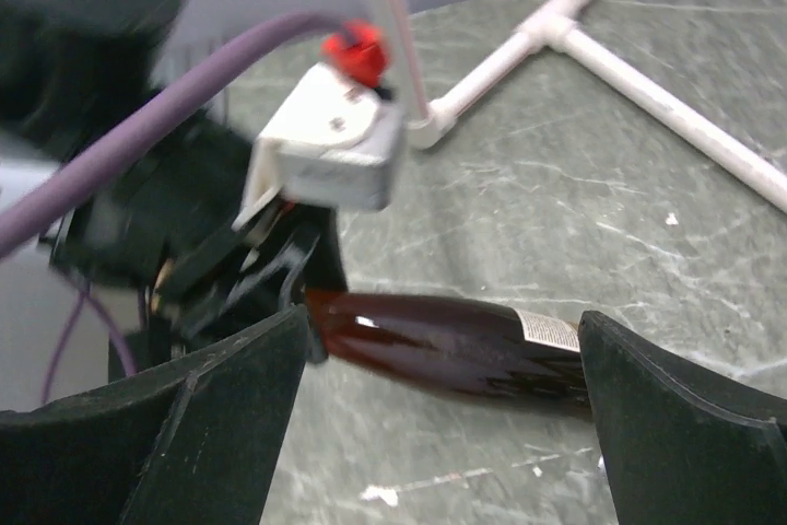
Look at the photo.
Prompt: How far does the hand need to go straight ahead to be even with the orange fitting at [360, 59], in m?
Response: Roughly 0.09 m.

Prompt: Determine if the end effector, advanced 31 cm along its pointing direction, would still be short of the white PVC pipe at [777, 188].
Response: No.

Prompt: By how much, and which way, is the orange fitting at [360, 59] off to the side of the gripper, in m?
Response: Left: 0.03 m.

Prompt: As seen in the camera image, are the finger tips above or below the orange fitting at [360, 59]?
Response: Below.

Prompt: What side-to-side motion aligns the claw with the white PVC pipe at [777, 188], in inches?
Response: Right: 11 in.

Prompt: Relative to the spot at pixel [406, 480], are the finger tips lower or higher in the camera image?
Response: Higher.

